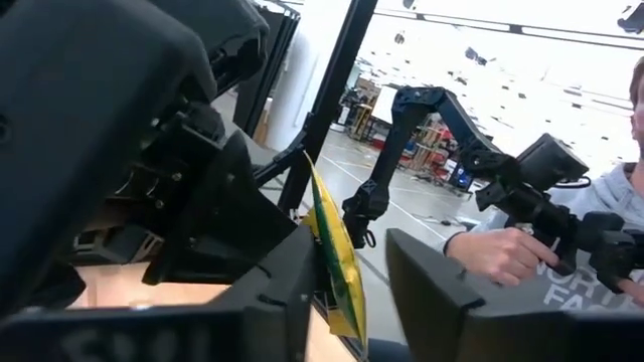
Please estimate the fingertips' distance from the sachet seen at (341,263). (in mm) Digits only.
16
